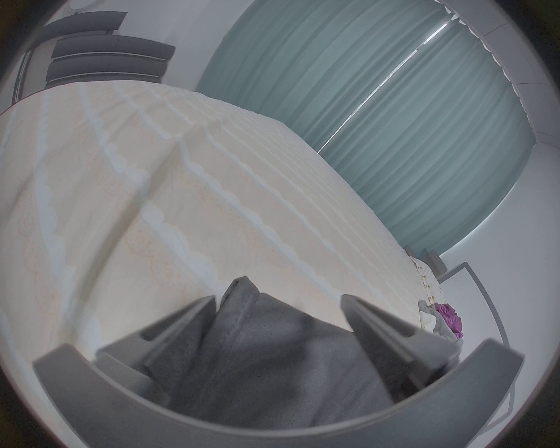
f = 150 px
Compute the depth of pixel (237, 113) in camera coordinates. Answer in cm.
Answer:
43.3 cm.
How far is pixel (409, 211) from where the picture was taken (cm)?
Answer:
118.7 cm.
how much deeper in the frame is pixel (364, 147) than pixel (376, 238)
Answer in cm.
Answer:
62.3 cm.
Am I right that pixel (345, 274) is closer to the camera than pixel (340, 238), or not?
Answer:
Yes.
